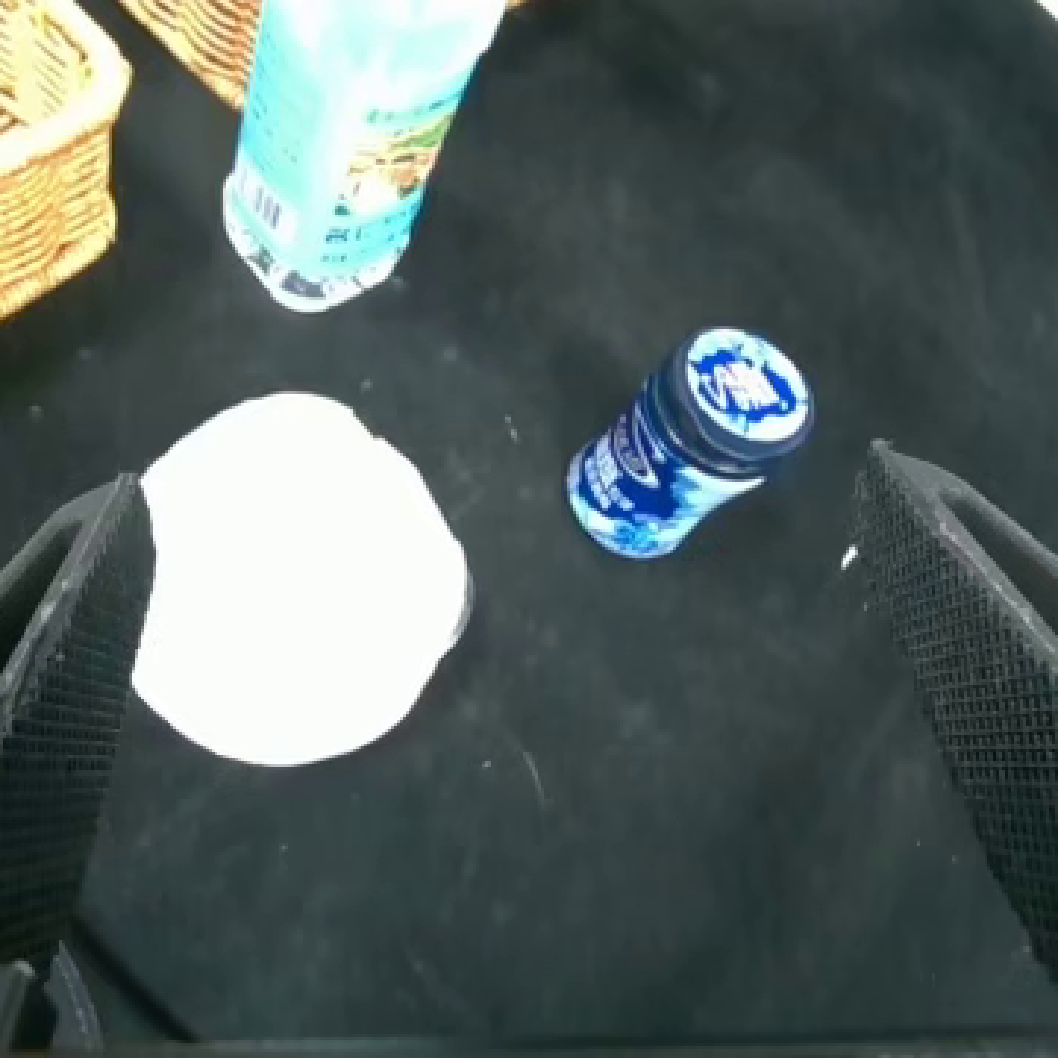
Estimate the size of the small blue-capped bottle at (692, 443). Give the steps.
True size ≈ 8.7 cm
Edge pixels: (601, 541), (780, 350)
Size in the image = √((780 - 601)² + (541 - 350)²) = 262 px
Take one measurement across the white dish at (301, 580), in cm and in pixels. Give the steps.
True size ≈ 10.9 cm
Edge pixels: (295, 764), (312, 394)
Size in the image = √((312 - 295)² + (764 - 394)²) = 370 px
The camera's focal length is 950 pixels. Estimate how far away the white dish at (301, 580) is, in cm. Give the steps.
Distance from the camera = focal length × true size / size in the image = 950 × 10.9 / 370 = 28.0 cm
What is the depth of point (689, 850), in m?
0.299
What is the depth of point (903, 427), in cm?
41.4
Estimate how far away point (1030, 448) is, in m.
0.434
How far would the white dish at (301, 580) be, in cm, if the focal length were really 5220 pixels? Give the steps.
Distance from the camera = focal length × true size / size in the image = 5220 × 10.9 / 370 = 153.8 cm
